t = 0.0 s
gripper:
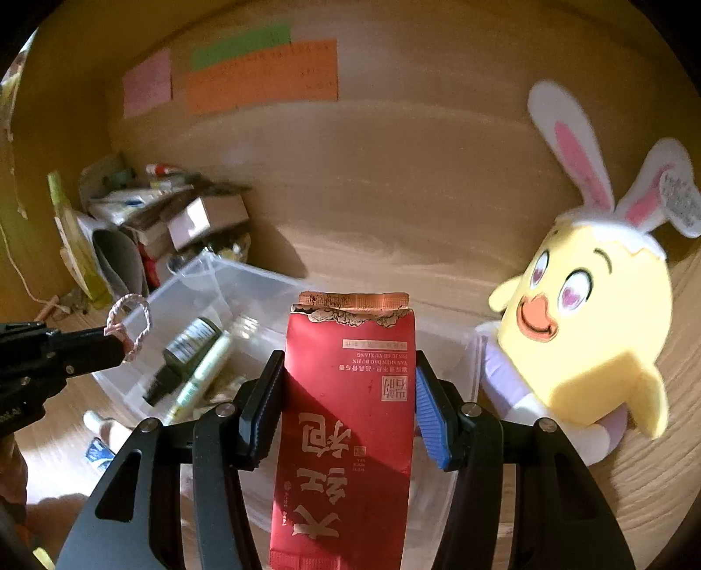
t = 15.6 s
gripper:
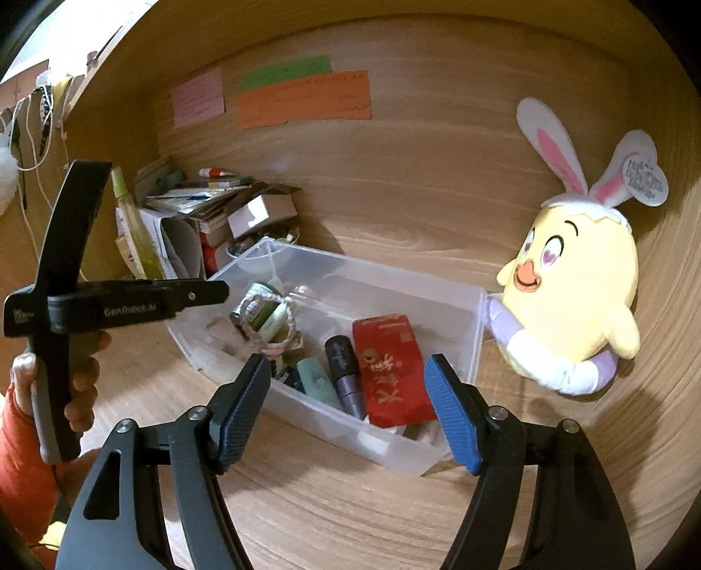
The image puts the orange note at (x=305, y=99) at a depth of 11 inches.
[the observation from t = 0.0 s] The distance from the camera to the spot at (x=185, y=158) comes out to 11 inches.
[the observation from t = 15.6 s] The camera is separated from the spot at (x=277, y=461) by 7 inches.
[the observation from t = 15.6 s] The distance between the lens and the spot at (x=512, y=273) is 9 inches.
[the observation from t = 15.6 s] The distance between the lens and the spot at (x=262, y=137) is 13 inches.
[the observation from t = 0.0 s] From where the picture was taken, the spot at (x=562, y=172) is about 6 inches away.
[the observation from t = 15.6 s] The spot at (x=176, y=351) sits 11 inches from the camera.
